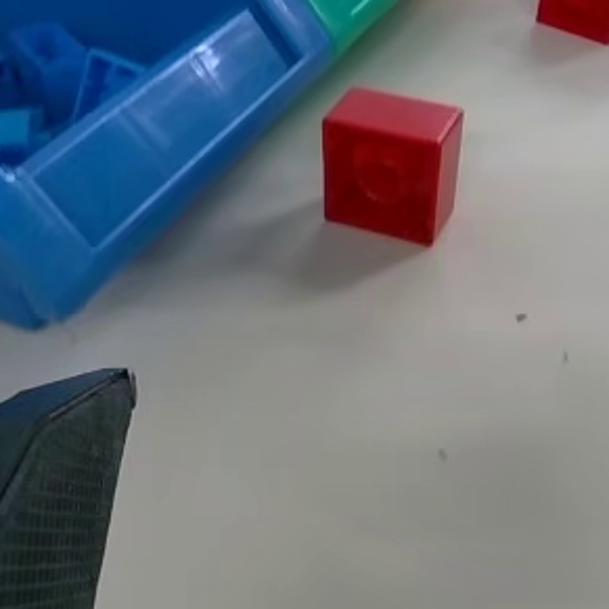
Side to side, the width of the red block at x=388, y=147 is about 1.3 inches.
Judging by eye, the red block at x=388, y=147 is 8.0 inches from the camera.
